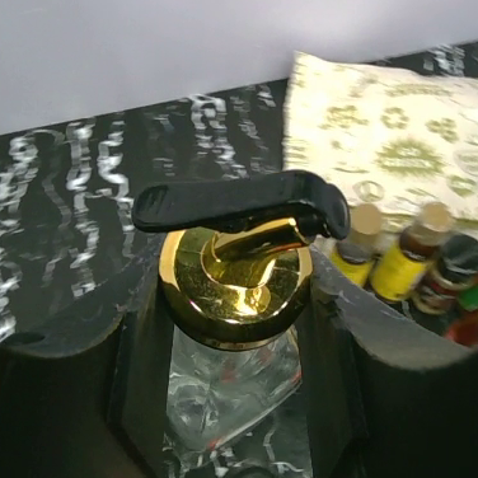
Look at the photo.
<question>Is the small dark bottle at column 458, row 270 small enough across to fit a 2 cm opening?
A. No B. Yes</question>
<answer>A</answer>
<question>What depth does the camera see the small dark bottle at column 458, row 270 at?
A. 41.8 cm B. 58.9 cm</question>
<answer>A</answer>
